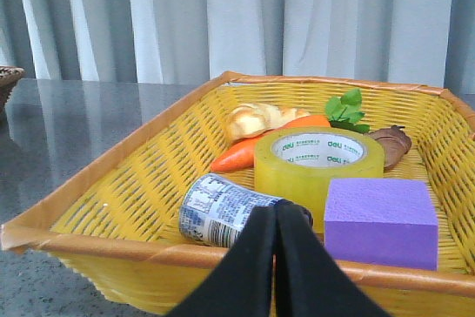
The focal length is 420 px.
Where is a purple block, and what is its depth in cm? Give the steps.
Pixel: (381, 208)
Edges: (325, 220), (438, 226)
Size in the image = sqrt((438 - 325)^2 + (226 - 220)^2) = 113 px
Physical size: about 6.1 cm
Distance from the camera = focal length * physical size / size in the image = 420 * 6.1 / 113 = 22.7 cm
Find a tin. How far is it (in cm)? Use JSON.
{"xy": [222, 210], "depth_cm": 28.7}
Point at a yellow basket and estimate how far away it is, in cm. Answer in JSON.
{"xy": [113, 186], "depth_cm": 29.2}
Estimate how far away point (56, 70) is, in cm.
82.0
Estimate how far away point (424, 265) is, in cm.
24.0
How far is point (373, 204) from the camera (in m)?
0.254
